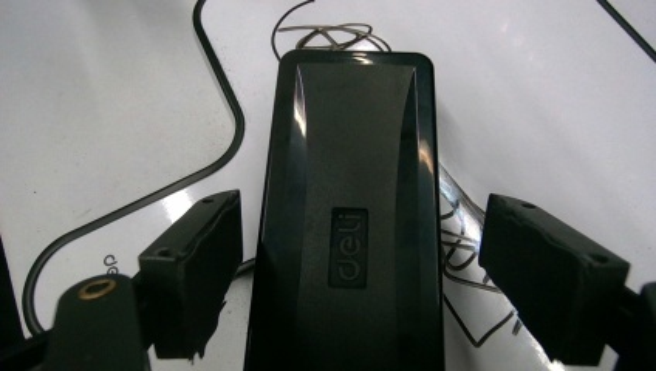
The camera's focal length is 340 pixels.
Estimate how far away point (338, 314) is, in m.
0.084
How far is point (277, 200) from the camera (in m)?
0.094
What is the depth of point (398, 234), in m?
0.090
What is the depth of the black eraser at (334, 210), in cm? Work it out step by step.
Physical size ≈ 4.8 cm
Opposite edges: (262, 210), (438, 210)
Size in the image = 438 - 262 = 176 px
Depth = focal length * physical size / size in the image = 340 * 4.8 / 176 = 9.3 cm
